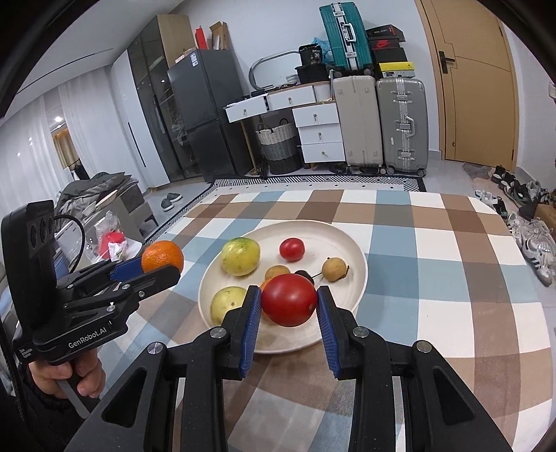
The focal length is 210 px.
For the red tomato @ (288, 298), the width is 29 millimeters.
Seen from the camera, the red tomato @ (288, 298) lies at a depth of 107 millimeters.
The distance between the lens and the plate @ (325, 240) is 282 millimeters.
